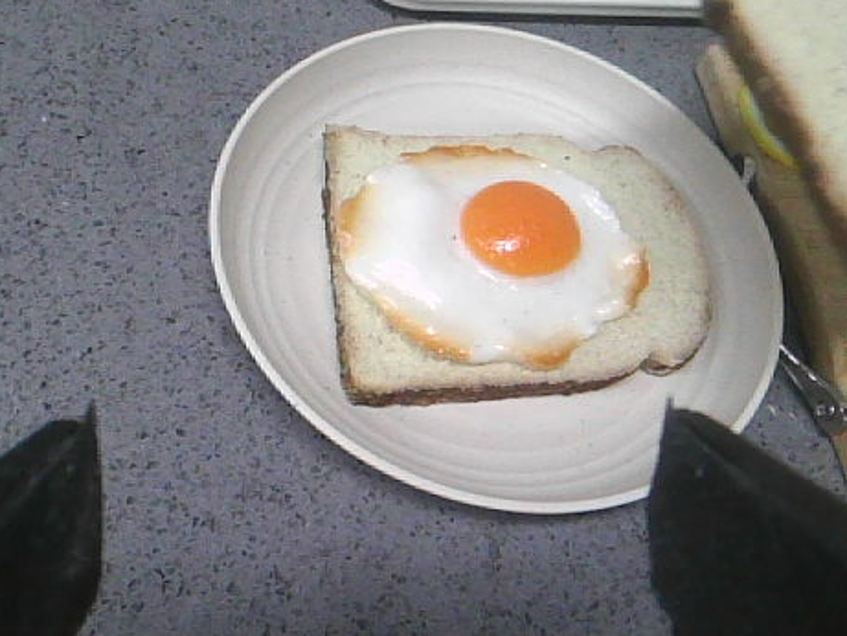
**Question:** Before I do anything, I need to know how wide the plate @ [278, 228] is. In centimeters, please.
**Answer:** about 19.6 cm

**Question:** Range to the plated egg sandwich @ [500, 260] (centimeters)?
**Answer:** about 30.3 cm

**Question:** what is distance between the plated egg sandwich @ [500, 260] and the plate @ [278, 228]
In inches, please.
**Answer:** about 3.2 in

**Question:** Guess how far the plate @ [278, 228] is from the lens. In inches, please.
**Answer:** about 12.7 in

